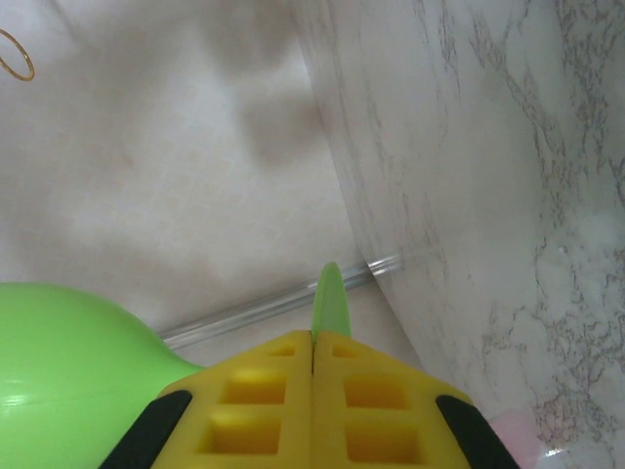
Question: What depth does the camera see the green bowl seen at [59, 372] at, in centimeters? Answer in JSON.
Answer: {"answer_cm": 11.8}

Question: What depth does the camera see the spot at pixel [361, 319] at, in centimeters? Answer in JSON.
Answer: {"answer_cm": 73.1}

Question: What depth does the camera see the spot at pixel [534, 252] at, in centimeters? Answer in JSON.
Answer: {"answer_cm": 15.7}

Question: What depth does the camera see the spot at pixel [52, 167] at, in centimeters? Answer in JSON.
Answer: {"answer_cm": 61.4}

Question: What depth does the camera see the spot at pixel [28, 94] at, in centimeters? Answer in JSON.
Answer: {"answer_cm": 56.0}

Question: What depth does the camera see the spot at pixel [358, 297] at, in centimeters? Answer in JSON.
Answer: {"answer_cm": 78.3}

